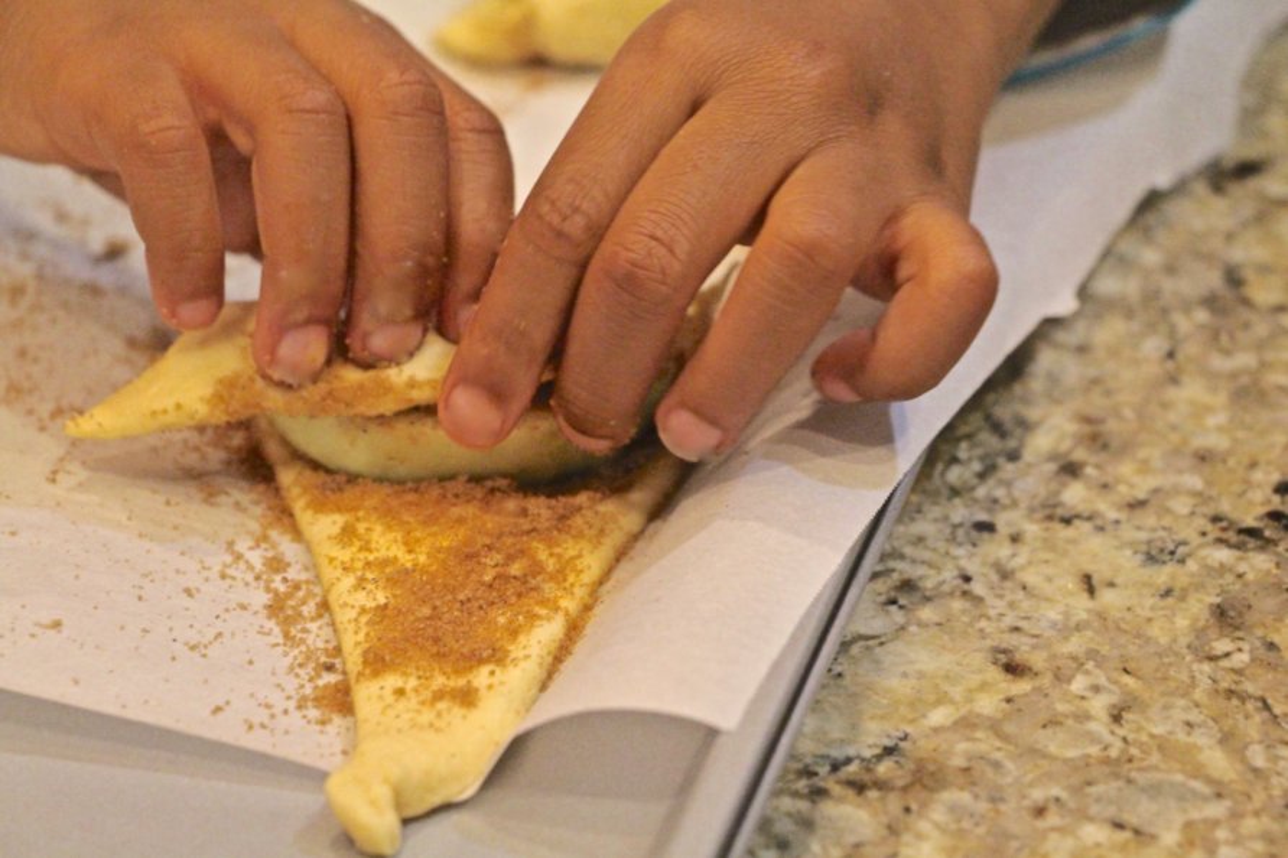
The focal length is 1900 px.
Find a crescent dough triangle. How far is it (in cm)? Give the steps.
Position in the image: (419, 551)
Opposite edges: (223, 314), (534, 695)
Apparent size = √((534 − 223)² + (695 − 314)²) = 492 px
Real size ≈ 9.3 cm
Depth = focal length × real size / apparent size = 1900 × 9.3 / 492 = 35.9 cm
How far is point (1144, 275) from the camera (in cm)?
46.1
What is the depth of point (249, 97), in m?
0.358
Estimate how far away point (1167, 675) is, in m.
0.342
